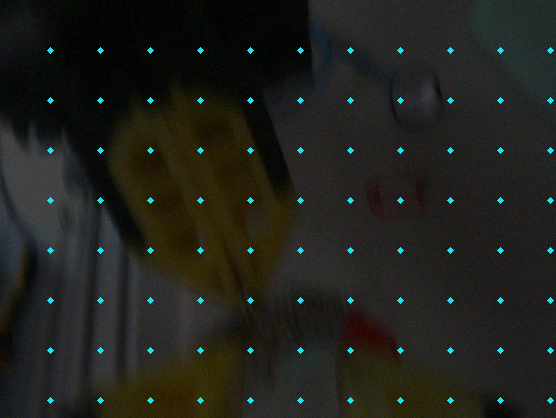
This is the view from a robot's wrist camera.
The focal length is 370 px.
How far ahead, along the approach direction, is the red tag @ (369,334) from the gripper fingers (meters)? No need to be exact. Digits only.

0.14

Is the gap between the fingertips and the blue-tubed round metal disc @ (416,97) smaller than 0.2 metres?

Nope.

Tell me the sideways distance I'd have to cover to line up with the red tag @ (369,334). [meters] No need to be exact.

right 0.06

